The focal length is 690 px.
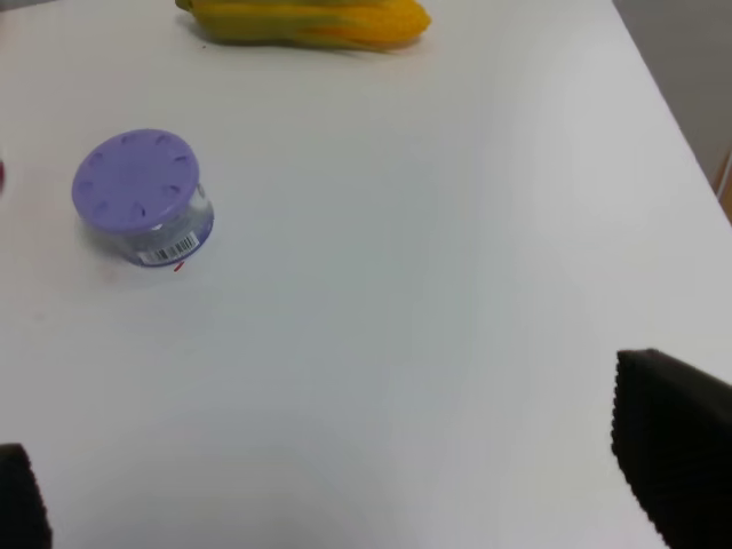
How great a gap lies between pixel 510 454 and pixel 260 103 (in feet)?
1.05

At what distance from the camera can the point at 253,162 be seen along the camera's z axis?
1.613 feet

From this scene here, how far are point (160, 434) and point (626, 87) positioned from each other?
0.39 meters

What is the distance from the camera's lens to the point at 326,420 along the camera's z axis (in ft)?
1.23

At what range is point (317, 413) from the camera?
14.87 inches

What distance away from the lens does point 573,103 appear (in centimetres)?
48.9

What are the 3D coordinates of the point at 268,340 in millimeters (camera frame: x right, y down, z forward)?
(-56, 36, 407)

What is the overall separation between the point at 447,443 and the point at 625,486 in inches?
3.44

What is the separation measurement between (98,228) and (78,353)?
77 mm

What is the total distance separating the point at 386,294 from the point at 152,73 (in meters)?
0.29

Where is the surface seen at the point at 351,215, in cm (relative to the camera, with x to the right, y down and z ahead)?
(-0.7, -4.2, 45.4)

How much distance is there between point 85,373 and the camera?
408 millimetres

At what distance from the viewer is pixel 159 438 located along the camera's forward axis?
1.245 ft

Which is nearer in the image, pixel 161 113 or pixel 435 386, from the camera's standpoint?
pixel 435 386

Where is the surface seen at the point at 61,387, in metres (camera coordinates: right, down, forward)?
(-0.175, 0.063, 0.405)

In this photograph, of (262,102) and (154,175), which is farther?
(262,102)

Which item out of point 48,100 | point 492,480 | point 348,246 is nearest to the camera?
point 492,480

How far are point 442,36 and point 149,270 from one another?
29.0 centimetres

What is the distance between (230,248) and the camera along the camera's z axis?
45.0 centimetres

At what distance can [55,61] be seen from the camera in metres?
0.58

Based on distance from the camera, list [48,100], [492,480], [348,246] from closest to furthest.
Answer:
[492,480], [348,246], [48,100]

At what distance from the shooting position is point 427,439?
1.191 ft

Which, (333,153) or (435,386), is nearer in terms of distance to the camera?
(435,386)
